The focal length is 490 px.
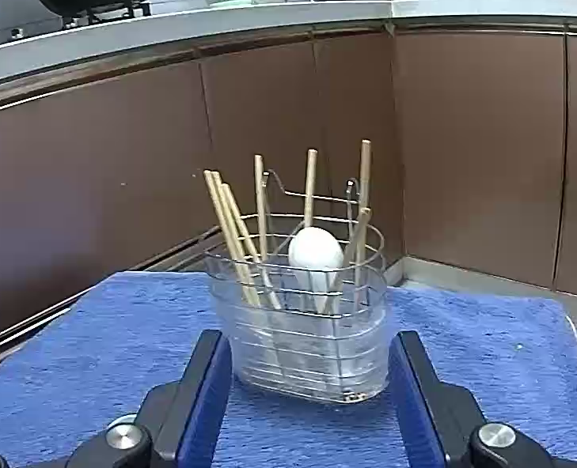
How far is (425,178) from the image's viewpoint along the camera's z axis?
124.7cm

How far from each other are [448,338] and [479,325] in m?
0.038

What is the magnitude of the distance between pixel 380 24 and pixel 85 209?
82.8 cm

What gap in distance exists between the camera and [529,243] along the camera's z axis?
3.605ft

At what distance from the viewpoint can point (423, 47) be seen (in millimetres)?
1101

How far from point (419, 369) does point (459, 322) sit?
1.271 ft

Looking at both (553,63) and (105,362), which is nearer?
(105,362)

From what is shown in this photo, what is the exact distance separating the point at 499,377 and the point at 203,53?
0.654 metres

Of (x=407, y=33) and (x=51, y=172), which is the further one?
(x=407, y=33)

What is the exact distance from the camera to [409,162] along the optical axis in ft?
4.145

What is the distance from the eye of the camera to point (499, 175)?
1.092 metres

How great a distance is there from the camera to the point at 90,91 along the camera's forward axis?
0.631m

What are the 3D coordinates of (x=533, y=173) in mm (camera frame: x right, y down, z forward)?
(568, -139, 1026)

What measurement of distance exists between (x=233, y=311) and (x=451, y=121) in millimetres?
930

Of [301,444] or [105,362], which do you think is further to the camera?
[105,362]

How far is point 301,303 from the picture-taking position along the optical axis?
0.350 meters

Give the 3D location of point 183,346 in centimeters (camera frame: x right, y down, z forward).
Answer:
(-10.8, 11.6, 48.3)

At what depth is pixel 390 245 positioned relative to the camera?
1.316m

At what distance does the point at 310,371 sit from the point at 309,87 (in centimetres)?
72.0

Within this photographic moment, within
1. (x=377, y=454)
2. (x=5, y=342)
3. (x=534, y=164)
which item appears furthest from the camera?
(x=534, y=164)

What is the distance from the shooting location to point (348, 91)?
105.6cm

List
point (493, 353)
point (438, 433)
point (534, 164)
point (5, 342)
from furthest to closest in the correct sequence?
point (534, 164) > point (5, 342) > point (493, 353) > point (438, 433)

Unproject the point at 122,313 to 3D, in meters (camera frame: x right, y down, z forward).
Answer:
(-0.200, 0.096, 0.556)
